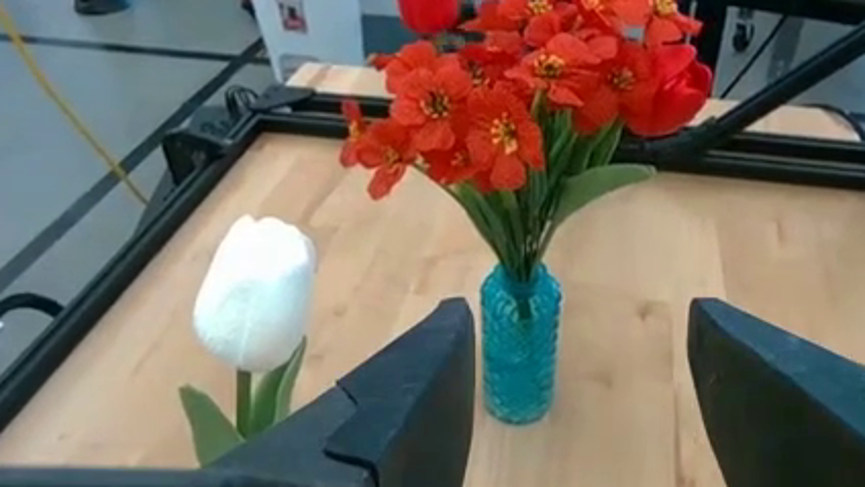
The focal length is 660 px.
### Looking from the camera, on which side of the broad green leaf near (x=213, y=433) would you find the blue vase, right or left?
Right.

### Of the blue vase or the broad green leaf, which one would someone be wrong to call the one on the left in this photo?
The blue vase.

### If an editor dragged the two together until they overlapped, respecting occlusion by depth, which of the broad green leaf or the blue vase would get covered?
The blue vase.

